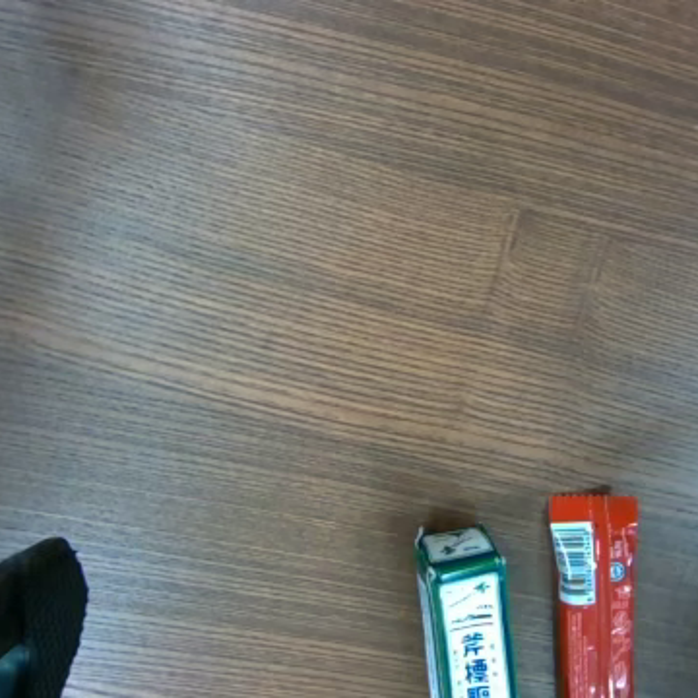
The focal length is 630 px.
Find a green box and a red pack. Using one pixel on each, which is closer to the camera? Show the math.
Green box: at (464, 592), depth ≈ 22.4 cm
Red pack: at (594, 520), depth ≈ 24.8 cm
Comparison: 22.4 < 24.8
Answer: green box
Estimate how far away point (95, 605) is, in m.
0.238
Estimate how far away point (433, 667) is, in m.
0.234
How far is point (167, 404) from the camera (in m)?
0.232
